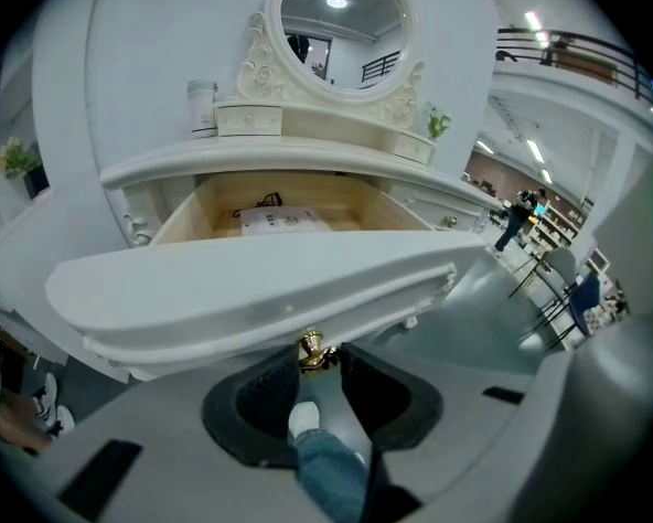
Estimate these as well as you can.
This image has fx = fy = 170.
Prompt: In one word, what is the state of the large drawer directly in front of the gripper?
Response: Open

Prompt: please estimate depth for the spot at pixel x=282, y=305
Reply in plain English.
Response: Approximately 0.082 metres.

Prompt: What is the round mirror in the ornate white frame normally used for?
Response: Looking at your reflection

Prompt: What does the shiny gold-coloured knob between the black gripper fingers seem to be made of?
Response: It seems to be made of metal, such as brass.

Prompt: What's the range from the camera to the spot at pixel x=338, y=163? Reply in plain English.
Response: 0.217 metres or so.

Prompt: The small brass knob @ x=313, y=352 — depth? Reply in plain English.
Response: Close to 0.099 metres.

